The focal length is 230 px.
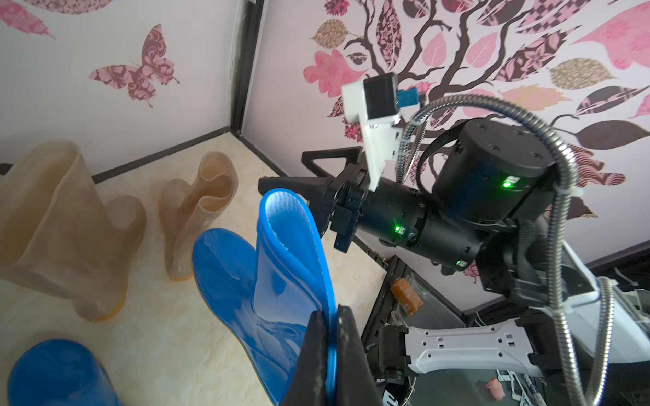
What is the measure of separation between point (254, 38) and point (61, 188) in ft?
1.974

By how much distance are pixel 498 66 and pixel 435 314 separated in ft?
2.136

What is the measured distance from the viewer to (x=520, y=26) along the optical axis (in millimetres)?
398

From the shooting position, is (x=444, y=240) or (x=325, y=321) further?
(x=444, y=240)

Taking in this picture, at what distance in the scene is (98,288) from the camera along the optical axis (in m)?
0.349

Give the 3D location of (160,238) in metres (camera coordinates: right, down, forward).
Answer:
(-0.377, 0.075, 0.532)

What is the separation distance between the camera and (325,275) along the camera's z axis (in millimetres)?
99

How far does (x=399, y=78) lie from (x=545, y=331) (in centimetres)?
51.6

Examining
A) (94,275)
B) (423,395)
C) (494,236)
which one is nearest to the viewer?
(494,236)

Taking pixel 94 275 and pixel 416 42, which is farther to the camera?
pixel 416 42

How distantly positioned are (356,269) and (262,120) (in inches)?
22.75

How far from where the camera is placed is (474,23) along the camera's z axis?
1.397 feet

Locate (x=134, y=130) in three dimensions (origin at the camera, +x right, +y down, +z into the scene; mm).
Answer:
(-496, -177, 595)

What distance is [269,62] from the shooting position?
69.2 cm

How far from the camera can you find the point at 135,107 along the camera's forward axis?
1.853 feet

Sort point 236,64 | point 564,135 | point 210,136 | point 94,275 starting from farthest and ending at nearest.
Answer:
point 210,136
point 236,64
point 564,135
point 94,275

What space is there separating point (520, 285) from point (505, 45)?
0.449 m

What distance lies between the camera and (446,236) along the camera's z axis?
0.673 feet

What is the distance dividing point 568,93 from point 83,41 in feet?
2.937

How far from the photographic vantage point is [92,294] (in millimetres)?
343

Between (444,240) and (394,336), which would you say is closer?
(444,240)

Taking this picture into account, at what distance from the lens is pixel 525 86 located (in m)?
0.432

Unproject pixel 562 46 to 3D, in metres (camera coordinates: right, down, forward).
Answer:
(0.410, -0.253, 0.384)
